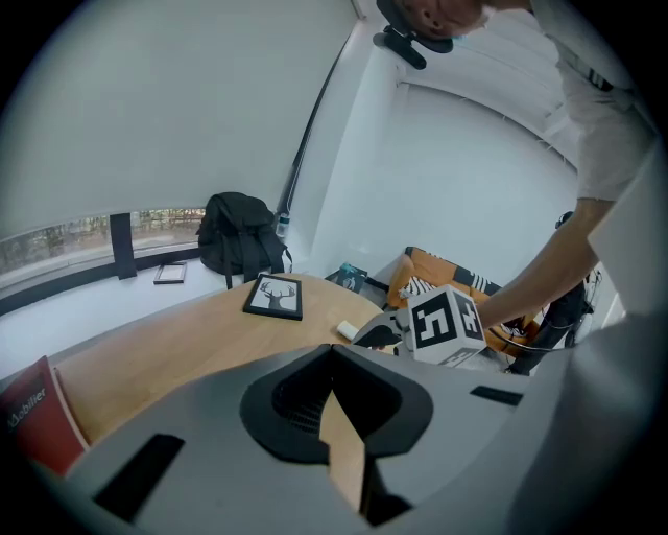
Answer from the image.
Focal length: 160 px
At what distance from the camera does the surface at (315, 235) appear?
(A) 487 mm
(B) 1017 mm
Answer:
(B)
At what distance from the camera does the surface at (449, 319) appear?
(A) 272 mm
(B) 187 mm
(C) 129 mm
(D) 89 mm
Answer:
(C)
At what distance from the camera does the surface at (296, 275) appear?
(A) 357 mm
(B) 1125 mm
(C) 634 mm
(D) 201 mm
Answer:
(C)
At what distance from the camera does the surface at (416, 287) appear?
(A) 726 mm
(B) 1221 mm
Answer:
(B)
